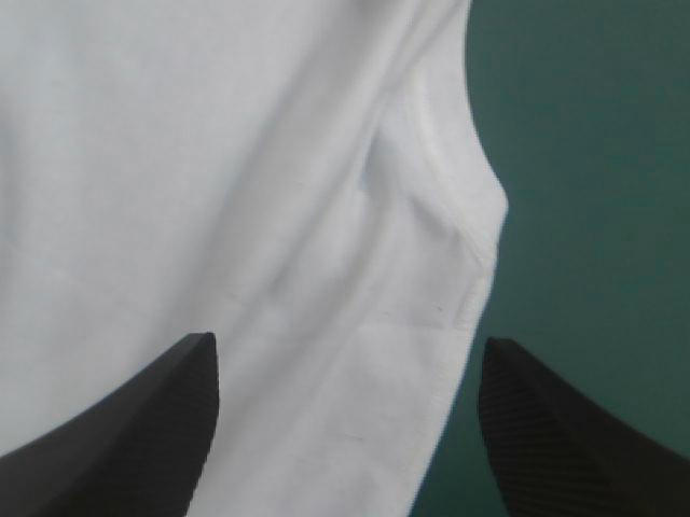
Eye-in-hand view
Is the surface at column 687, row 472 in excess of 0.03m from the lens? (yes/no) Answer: Yes.
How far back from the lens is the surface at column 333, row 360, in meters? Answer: 0.230m.
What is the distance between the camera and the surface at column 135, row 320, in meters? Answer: 0.225m.
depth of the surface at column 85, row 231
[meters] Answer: 0.225m.
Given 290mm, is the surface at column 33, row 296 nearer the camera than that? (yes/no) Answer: Yes.
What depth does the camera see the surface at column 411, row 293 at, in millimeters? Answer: 229mm.
